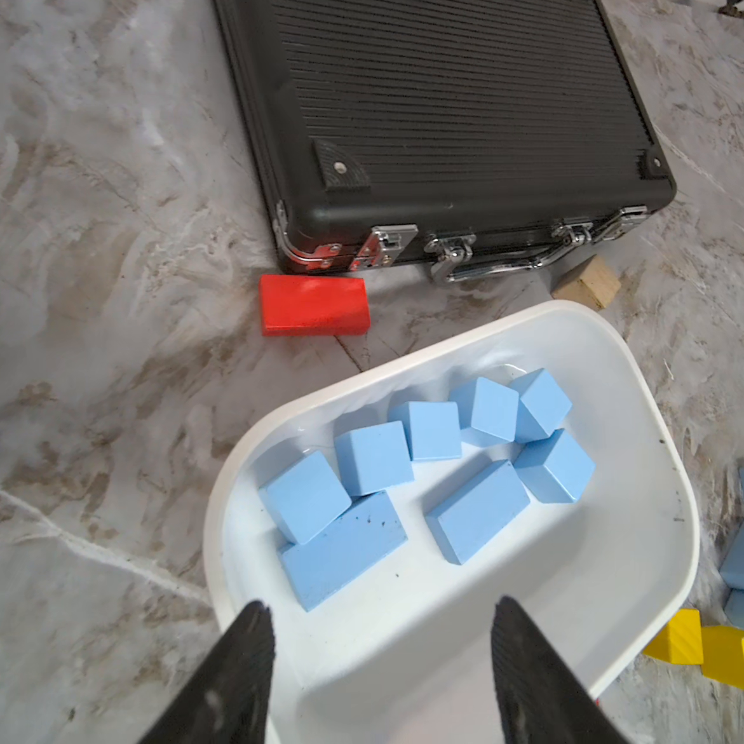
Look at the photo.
Operator: Exceeds 7cm in width: the cube at (554, 467)? Reply YES or NO.
Robot: NO.
Operator: Please identify which of the cube at (554, 467) and the white tray is nearest the camera.
Robot: The white tray.
Operator: Tell me the distance from the viewpoint to the red block. No need to be exact.
Robot: 24cm.
Operator: Estimate the physical length of the red block from the picture. No need to be exact.
Robot: 6cm.
